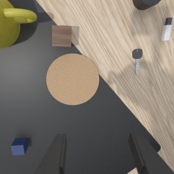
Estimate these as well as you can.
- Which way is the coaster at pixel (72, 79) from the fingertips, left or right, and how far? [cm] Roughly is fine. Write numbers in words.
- Left: three centimetres.
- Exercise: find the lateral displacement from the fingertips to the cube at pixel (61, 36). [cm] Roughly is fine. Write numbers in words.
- Left: four centimetres.
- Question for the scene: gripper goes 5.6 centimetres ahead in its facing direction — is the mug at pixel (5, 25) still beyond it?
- Yes.
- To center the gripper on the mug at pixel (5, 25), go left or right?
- Left.
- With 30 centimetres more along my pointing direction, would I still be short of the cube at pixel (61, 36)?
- No.
